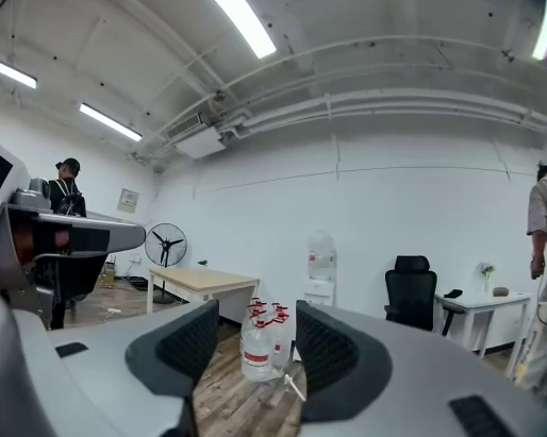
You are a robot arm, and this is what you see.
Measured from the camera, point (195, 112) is 216.7 centimeters away.
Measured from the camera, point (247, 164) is 245.0 centimeters away.
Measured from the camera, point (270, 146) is 236.1 centimeters away.
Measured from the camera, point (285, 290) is 172.5 centimeters away.
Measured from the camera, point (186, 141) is 228.8 centimeters away.
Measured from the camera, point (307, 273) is 168.9 centimeters away.
